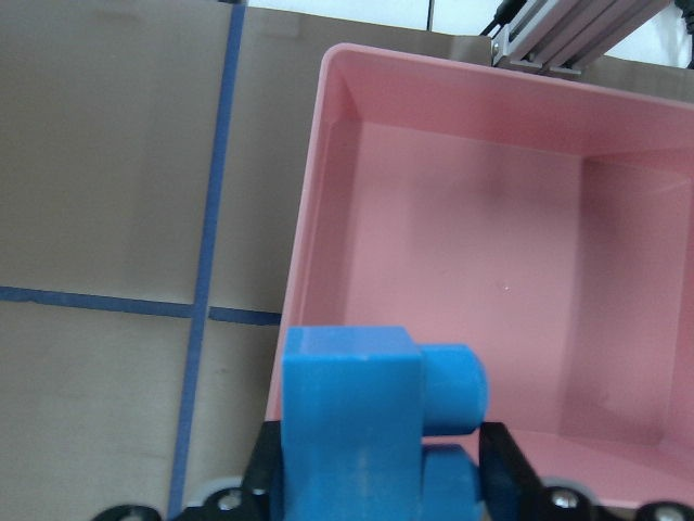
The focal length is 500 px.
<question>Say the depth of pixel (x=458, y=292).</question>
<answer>39.1 centimeters.</answer>
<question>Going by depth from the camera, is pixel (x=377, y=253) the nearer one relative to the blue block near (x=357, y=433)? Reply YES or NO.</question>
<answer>NO.</answer>
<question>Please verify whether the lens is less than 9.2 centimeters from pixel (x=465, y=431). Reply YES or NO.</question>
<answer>NO.</answer>
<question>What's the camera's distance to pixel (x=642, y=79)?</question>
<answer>41.4 centimeters.</answer>
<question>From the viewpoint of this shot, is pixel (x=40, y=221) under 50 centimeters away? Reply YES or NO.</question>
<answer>YES.</answer>
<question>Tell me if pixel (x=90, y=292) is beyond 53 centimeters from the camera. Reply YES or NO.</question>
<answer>NO.</answer>
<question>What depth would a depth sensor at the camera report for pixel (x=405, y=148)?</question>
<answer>39.2 centimeters.</answer>
